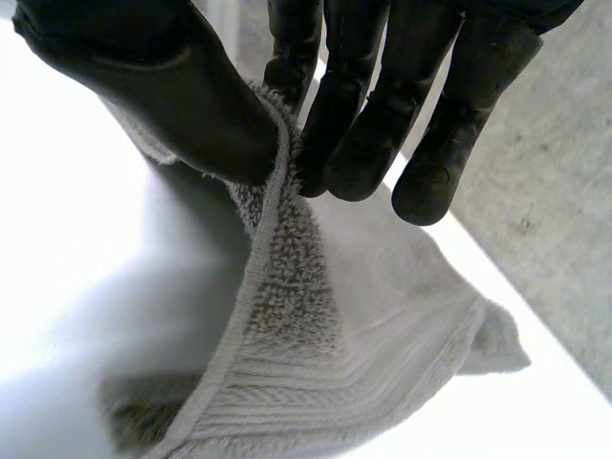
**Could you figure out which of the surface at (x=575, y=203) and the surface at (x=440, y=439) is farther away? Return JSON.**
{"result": "surface at (x=575, y=203)"}

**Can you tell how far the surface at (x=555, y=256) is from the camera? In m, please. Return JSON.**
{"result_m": 0.560}

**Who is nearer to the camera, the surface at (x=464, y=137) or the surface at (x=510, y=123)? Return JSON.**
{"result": "surface at (x=464, y=137)"}

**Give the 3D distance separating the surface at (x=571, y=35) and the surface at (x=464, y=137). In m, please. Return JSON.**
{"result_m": 0.594}

